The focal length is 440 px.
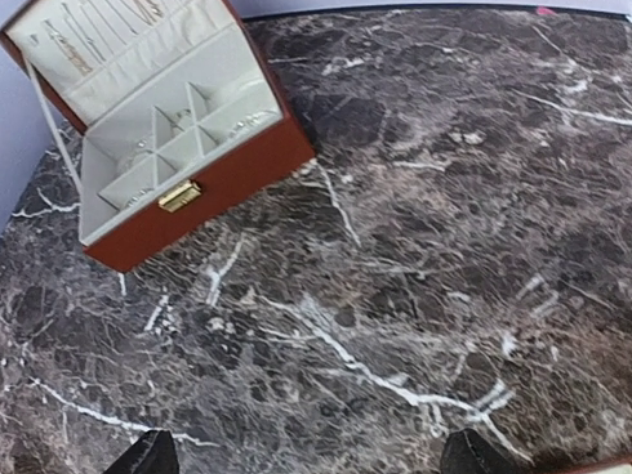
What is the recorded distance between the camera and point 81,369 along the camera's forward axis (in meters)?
0.390

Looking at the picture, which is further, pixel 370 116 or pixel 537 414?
pixel 370 116

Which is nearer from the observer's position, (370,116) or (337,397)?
(337,397)

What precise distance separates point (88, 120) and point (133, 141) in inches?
2.47

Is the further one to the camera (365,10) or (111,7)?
(365,10)

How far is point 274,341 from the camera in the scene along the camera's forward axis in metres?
0.324

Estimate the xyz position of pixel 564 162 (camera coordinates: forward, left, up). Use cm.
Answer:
(29.2, -18.6, 5.5)

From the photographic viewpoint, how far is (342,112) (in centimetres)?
39.8

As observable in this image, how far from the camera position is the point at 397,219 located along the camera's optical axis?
329mm

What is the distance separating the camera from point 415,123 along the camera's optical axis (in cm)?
36.0

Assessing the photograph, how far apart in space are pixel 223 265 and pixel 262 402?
4.91 inches

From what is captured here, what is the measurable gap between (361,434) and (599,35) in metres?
0.396

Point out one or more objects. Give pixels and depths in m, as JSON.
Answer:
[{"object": "brass clasp", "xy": [179, 195], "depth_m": 0.360}]

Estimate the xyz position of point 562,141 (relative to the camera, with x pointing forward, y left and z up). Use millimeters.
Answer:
(299, -190, 73)

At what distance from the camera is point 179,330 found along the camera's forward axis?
36.3 centimetres

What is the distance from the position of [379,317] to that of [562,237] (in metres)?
0.140

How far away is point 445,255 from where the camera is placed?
0.301 metres

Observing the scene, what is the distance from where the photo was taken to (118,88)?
0.453 m
